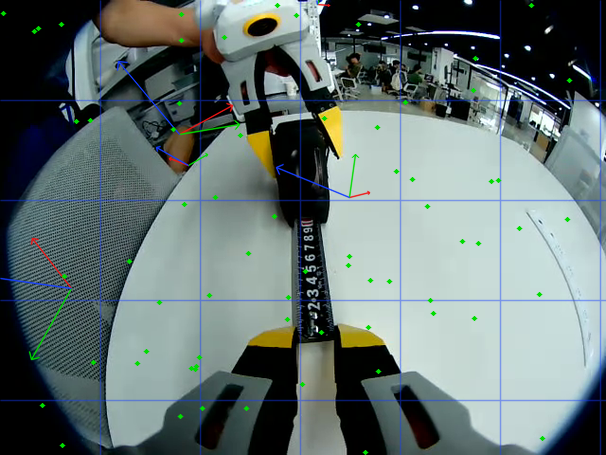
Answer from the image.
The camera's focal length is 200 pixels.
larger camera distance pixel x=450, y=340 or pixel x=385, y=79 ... Pixel x=385, y=79.
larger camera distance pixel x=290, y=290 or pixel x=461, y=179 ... Pixel x=461, y=179.
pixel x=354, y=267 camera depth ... 15cm.
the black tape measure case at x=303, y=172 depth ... 16cm.
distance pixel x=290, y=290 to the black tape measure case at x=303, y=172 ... 9cm.
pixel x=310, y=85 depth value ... 15cm.
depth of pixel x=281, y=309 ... 14cm.
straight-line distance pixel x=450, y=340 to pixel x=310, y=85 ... 24cm.
